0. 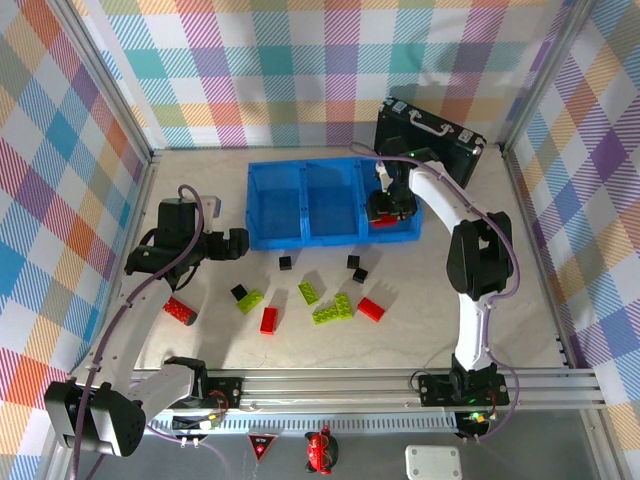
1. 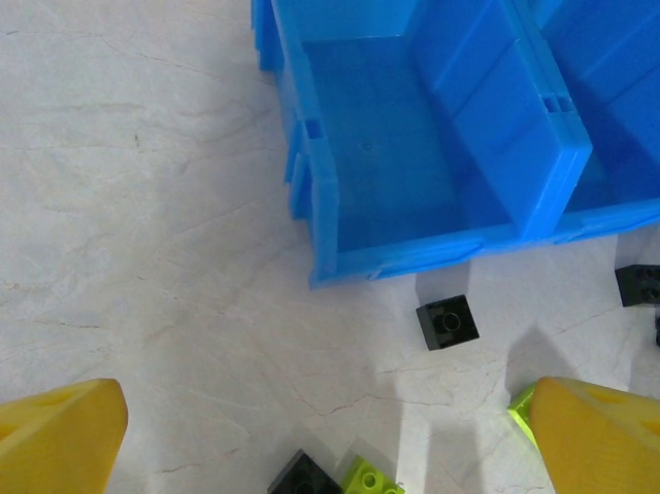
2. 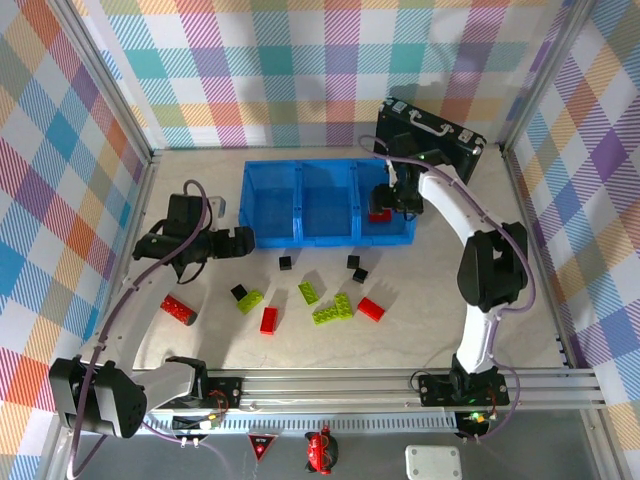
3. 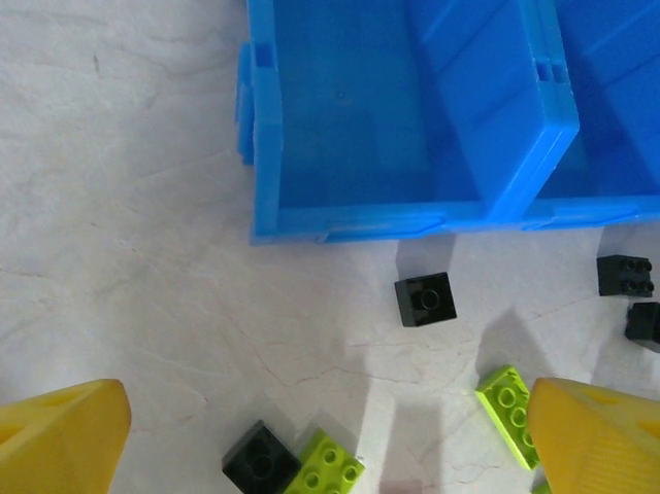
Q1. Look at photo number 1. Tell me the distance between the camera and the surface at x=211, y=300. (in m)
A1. About 0.280 m.

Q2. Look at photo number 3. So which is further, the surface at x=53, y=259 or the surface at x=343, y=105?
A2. The farther one is the surface at x=343, y=105.

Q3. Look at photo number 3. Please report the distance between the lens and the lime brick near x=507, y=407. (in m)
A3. Looks like 0.276 m.

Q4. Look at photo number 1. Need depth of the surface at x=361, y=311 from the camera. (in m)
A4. 0.295 m.

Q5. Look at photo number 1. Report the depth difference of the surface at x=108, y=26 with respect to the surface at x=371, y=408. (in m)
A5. That's about 0.055 m.

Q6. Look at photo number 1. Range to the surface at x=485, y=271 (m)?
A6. Close to 0.320 m.

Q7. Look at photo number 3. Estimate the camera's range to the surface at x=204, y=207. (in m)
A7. Its depth is about 0.262 m.

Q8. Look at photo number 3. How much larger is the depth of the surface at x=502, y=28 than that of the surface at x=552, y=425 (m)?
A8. 0.137 m more distance.

